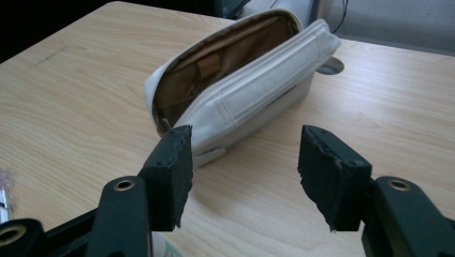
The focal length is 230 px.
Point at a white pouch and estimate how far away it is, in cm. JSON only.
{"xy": [226, 86], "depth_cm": 18.7}
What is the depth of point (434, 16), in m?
1.584
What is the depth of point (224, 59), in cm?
24.9
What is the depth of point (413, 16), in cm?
161.0
